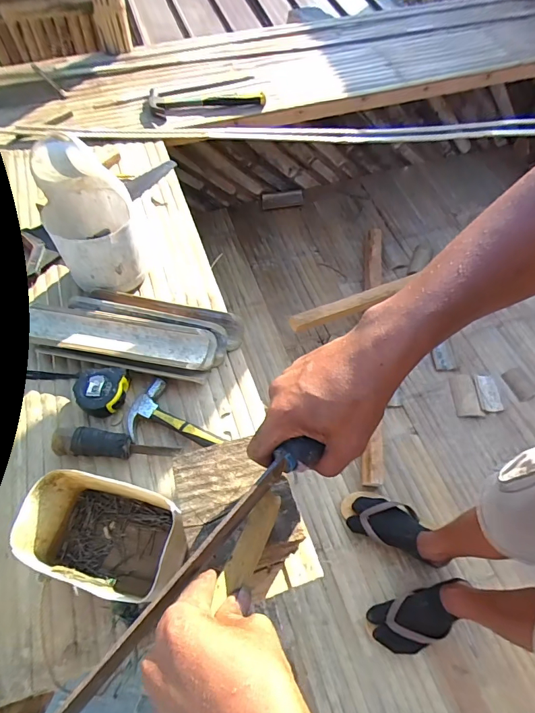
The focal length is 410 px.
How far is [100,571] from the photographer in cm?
55.2

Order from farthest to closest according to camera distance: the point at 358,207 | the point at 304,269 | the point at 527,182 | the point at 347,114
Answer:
the point at 358,207
the point at 304,269
the point at 347,114
the point at 527,182

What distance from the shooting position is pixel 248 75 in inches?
50.26

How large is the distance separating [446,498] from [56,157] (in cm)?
114.2

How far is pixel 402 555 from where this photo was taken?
3.247 ft

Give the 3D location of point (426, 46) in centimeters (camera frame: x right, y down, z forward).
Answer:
(53.0, -103.4, 135.7)

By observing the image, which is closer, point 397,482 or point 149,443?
point 149,443

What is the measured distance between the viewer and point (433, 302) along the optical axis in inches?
10.46

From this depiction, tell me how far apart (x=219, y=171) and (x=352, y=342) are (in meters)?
1.393

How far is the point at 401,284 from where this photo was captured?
52.72 inches

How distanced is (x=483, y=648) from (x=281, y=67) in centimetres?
167.7

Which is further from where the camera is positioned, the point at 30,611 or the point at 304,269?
the point at 304,269

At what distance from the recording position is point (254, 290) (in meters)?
1.394

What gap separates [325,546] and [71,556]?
632 millimetres

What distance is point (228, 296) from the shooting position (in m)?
1.368

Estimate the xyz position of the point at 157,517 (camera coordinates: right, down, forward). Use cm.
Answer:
(-15.8, 23.2, 58.4)

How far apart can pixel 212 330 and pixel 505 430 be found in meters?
0.933

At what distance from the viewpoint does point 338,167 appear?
65.24 inches

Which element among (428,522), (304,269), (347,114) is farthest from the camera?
(304,269)

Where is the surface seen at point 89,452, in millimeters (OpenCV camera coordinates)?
(-272, 147, 623)

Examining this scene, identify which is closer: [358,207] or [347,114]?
[347,114]

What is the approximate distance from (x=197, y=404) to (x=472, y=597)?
67.7 centimetres

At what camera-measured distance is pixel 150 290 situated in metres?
0.819
